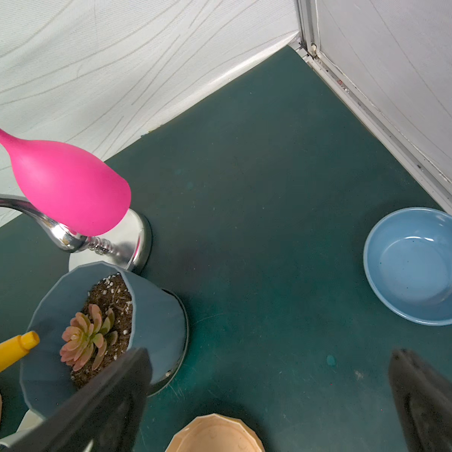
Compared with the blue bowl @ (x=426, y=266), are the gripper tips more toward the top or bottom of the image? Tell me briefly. The gripper tips are nearer the bottom of the image than the blue bowl @ (x=426, y=266).
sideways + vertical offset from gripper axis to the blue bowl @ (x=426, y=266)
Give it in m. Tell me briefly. Move 0.194 m right and 0.091 m down.
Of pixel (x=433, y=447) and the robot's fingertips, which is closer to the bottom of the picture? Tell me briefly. Pixel (x=433, y=447) is nearer the bottom of the picture than the robot's fingertips.
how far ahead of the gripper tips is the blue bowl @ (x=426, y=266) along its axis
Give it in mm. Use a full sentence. The remaining forward travel before the fingers are even with the blue bowl @ (x=426, y=266) is 190 mm.
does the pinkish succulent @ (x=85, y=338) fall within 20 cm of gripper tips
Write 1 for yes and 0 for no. 0
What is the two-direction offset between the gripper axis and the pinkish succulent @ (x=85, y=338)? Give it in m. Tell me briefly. The gripper should go 0.191 m left and 0.135 m down.
